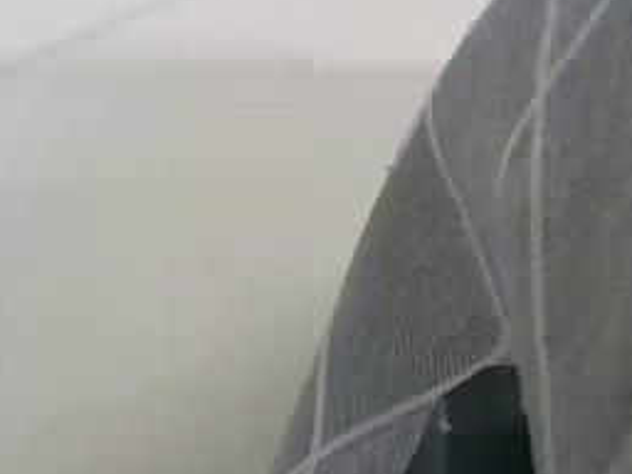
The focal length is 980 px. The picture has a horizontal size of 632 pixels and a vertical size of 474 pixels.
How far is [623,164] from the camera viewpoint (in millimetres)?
65

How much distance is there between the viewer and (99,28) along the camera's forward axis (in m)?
0.34

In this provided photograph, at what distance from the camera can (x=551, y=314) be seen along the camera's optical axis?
68 millimetres

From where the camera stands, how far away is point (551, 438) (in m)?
0.06

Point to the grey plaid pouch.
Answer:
(522,361)

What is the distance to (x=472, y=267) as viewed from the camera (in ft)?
0.34

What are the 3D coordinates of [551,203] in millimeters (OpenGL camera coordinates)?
(18, 3, -74)

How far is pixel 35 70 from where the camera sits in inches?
12.27

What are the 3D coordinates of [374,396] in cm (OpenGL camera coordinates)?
(0.7, -1.9, -11.3)

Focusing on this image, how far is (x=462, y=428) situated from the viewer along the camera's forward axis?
0.226ft

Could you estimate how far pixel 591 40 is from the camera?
7.8 cm
